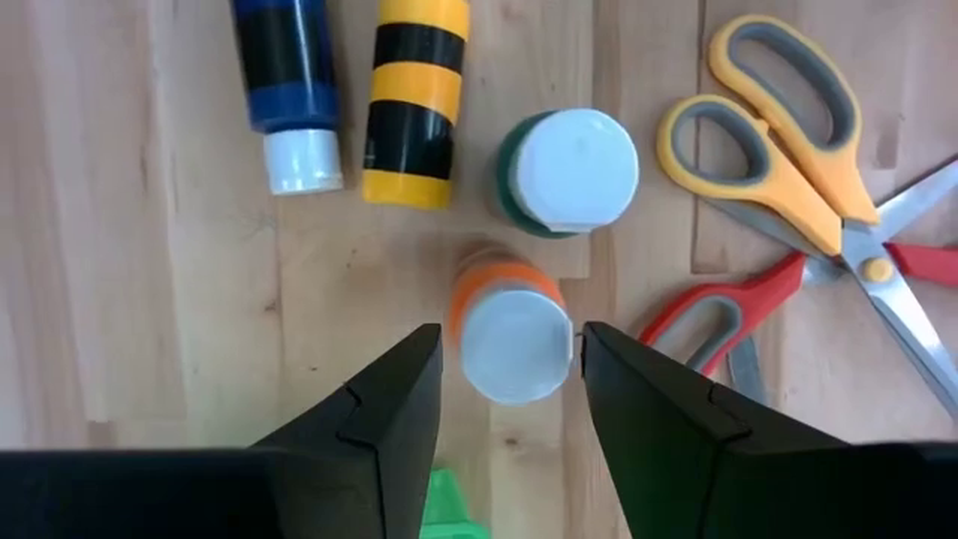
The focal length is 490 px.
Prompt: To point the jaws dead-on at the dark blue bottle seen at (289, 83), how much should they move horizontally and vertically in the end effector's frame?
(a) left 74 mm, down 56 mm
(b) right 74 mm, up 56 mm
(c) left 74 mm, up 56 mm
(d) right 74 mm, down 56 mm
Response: c

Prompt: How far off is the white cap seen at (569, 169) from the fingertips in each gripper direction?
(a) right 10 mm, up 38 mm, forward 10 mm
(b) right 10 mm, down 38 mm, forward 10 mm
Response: a

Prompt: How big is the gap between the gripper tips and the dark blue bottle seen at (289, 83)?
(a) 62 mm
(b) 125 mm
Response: b

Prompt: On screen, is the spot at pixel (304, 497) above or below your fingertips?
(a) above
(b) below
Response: b

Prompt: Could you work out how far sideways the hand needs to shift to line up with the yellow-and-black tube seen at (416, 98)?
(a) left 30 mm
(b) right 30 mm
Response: a

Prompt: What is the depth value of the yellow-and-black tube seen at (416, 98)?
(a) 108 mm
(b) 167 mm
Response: b

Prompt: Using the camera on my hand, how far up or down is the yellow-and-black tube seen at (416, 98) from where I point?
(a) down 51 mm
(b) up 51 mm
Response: b

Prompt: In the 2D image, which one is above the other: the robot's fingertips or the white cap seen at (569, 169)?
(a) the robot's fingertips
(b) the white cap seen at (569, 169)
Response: b

